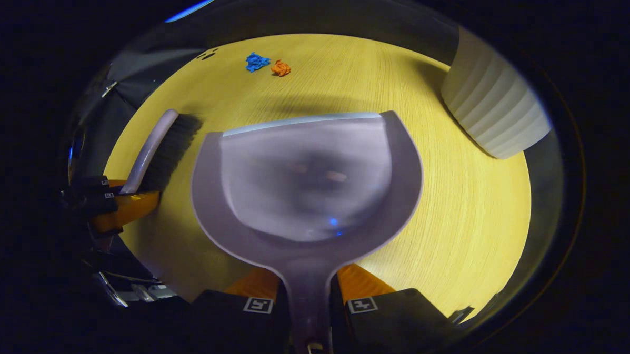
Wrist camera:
the surface at (431, 141) camera distance - 6.4in
measured distance the surface at (333, 210) to the surface at (281, 303) - 3.9in
the surface at (333, 210) distance from lens - 5.8in
the surface at (240, 196)–the surface at (218, 124) distance - 4.7in
depth of the surface at (218, 124) - 7.5in
